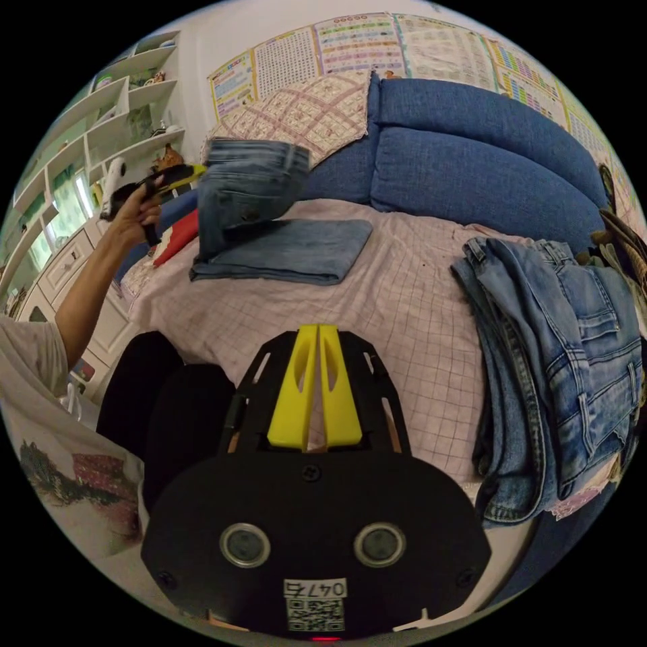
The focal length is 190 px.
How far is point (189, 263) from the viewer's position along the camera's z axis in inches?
21.03

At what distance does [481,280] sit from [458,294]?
0.393 feet

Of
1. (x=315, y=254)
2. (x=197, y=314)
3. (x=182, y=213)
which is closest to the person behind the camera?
(x=197, y=314)

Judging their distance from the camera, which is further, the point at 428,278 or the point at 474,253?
the point at 428,278

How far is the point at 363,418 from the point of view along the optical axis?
0.219 ft

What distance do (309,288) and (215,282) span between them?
0.261m

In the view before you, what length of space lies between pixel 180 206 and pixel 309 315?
1.395 metres

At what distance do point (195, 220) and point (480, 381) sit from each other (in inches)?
50.78

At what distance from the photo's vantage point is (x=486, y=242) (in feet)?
0.796

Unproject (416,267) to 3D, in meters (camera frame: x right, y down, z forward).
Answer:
(0.208, -0.143, 0.397)

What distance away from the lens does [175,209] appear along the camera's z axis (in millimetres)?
879

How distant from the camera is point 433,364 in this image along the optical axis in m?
0.252

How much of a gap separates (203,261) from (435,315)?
2.088ft

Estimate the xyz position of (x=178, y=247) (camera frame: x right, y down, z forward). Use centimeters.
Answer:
(-70.1, -38.8, 68.6)

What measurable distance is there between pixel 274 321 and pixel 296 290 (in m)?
0.092

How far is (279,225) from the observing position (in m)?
0.598

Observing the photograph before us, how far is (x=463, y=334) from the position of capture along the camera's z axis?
271mm

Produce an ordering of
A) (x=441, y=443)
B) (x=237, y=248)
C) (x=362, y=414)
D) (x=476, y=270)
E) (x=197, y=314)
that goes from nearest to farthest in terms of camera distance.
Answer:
(x=362, y=414), (x=441, y=443), (x=476, y=270), (x=197, y=314), (x=237, y=248)

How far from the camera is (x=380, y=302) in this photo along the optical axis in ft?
1.117

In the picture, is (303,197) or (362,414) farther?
(303,197)

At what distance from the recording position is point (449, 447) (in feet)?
0.597

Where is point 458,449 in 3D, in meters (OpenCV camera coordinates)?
(0.168, 0.153, 0.177)
